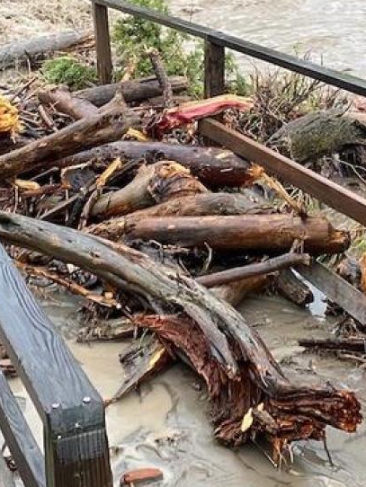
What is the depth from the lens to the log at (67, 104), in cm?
585.2
